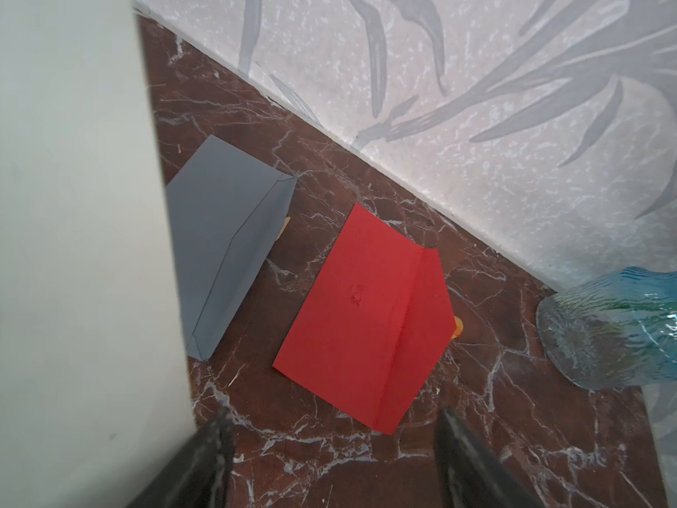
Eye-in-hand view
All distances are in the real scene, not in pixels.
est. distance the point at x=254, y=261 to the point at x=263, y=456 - 14.7 cm
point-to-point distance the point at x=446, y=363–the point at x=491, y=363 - 7.1 cm
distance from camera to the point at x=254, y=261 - 24.8 cm
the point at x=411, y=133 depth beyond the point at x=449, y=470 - 34.0 cm
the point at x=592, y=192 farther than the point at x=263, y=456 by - 16.9 cm
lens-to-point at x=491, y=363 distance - 35.4 cm
